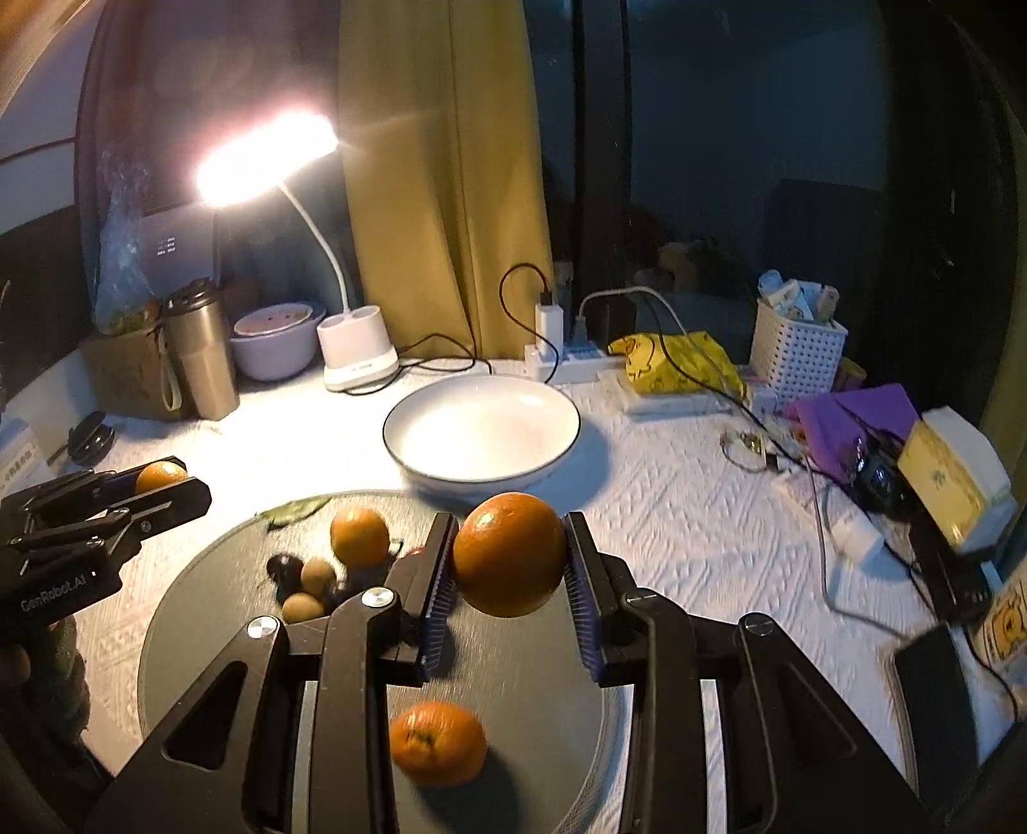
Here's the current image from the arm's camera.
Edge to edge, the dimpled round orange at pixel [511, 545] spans 0.030 m.
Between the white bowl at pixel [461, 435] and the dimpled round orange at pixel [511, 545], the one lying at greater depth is the white bowl.
